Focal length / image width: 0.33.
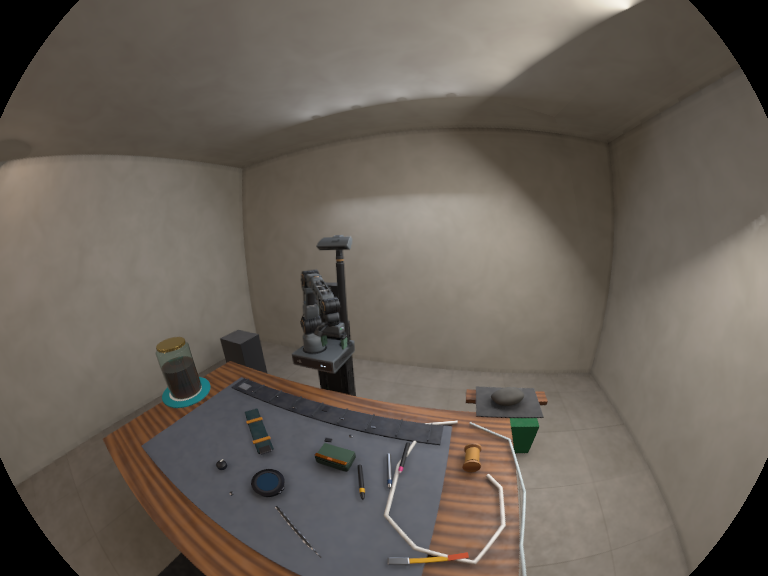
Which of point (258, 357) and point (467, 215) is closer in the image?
point (467, 215)

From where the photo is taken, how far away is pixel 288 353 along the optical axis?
3.281 m

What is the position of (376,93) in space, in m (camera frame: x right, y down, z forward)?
(-0.058, -1.493, 1.543)

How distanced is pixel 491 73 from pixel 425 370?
2935mm

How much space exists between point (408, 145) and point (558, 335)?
265.3cm

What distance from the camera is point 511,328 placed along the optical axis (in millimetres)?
2489

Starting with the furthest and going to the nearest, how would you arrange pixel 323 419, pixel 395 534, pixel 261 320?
pixel 261 320 > pixel 323 419 > pixel 395 534

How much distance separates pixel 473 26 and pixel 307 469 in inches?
84.48

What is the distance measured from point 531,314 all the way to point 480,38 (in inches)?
98.54

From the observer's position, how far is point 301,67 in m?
1.095

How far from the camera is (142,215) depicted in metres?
1.745

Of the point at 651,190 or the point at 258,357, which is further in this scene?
the point at 258,357

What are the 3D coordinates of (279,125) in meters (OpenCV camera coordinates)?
(-1.001, -1.556, 1.932)

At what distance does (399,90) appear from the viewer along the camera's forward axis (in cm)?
150.0

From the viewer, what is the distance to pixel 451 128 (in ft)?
7.242

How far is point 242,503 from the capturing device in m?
0.551

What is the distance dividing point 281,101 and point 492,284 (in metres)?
2.585

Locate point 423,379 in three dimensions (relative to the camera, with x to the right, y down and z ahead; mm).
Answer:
(436, 1010, 2647)

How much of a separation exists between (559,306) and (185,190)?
451.9 centimetres

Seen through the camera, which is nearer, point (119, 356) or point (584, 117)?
point (584, 117)

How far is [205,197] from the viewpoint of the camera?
256.3 centimetres

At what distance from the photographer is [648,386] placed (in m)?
1.144

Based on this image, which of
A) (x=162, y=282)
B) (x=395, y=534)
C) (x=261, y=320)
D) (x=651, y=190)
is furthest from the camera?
(x=261, y=320)
